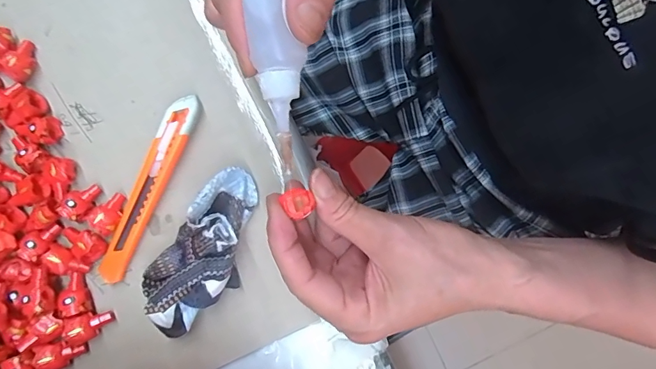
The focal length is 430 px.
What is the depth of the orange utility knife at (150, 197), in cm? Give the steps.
Edge pixels: (191, 94), (107, 283)
Real size parallel to the image plane ≈ 12.4 cm
Size in the image = √((191 - 107)² + (283 - 94)²) = 207 px
Depth = focal length × real size / size in the image = 430 × 12.4 / 207 = 25.8 cm
